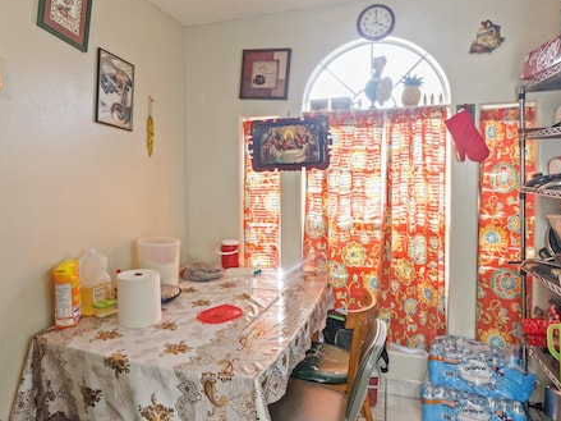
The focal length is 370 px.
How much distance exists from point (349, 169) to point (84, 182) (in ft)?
5.07

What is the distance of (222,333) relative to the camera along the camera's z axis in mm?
1474

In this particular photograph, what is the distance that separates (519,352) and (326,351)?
112 centimetres

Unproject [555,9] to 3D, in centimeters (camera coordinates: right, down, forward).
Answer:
(144, -107, 210)

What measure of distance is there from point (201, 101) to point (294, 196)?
964 mm

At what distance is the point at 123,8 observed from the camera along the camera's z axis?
1940 millimetres

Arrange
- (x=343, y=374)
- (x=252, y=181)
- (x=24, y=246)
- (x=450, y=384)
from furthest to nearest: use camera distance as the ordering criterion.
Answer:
(x=252, y=181), (x=450, y=384), (x=343, y=374), (x=24, y=246)

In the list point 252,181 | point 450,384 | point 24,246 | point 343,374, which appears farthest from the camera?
point 252,181

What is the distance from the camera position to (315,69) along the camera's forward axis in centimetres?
244

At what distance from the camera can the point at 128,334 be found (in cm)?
142

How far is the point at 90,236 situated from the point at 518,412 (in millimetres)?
2319

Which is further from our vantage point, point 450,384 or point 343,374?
point 450,384

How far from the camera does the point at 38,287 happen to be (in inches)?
59.0

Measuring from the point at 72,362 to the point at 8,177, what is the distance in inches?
29.0

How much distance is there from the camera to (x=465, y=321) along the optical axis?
2383 mm

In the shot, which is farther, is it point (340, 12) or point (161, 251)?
point (340, 12)

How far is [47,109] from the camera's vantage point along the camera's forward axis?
1.50 m

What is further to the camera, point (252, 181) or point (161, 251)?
point (252, 181)

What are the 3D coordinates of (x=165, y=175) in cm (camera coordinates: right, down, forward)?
(-77, -23, 243)

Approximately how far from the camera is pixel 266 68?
249 centimetres

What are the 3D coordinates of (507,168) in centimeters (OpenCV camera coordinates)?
(127, -24, 225)

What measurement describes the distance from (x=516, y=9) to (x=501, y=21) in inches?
3.4

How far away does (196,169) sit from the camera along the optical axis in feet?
8.88
